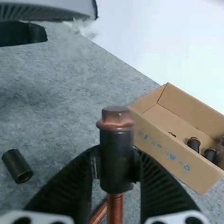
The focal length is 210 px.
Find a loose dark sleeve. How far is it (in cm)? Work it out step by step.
Position in the image: (16, 166)
Edge pixels: (7, 150), (26, 180)
Size in the image = √((26 − 7)² + (180 − 150)²) = 36 px
True size ≈ 3.8 cm
Distance from the camera = focal length × true size ÷ size in the image = 210 × 3.8 ÷ 36 = 22.2 cm
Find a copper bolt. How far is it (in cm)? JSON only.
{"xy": [116, 118], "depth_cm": 11.0}
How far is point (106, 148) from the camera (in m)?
0.111
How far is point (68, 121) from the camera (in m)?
0.306
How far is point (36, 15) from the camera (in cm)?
11.1
